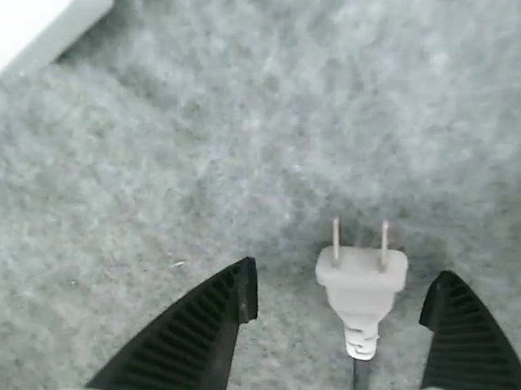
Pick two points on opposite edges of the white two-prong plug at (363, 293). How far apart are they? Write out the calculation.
Real span: about 2.5 cm
Edges: (331, 307), (407, 275)
Span in pixels = sqrt((407 - 331)^2 + (307 - 275)^2) = 82 px
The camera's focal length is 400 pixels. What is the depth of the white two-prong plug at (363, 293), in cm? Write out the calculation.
Depth = focal length * real span / span in pixels = 400 * 2.5 / 82 = 12.2 cm
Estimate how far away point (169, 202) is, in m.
0.118
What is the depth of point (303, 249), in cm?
12.2
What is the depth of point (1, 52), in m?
0.083
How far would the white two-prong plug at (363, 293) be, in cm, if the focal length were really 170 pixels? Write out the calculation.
Depth = focal length * real span / span in pixels = 170 * 2.5 / 82 = 5.2 cm
